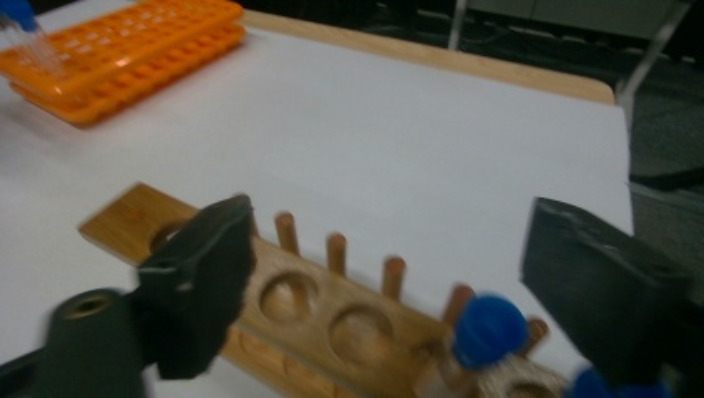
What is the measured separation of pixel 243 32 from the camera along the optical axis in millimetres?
466

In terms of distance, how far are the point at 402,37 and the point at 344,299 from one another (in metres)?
1.99

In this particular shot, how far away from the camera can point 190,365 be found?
0.07 metres

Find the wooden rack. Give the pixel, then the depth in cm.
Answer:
(324, 305), 13.4 cm

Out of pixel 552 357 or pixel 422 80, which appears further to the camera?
pixel 422 80

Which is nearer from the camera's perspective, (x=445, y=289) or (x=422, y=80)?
(x=445, y=289)

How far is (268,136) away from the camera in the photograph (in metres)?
0.34

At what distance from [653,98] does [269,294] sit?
1.95m

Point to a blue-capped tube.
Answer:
(487, 330)

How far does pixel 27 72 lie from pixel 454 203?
1.331ft

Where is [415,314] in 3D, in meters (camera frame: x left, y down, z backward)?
(-0.024, 0.042, -0.132)

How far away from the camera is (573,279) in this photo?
0.241 feet

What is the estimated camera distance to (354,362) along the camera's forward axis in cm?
12.2

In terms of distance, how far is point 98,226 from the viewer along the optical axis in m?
0.16

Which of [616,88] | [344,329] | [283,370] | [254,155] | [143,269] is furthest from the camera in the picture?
[616,88]

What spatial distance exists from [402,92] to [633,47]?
1948 mm

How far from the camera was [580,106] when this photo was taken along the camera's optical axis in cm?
37.8

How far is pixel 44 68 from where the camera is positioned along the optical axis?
33.5 cm

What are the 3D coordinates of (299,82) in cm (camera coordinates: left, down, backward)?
(5.9, -13.4, -41.4)
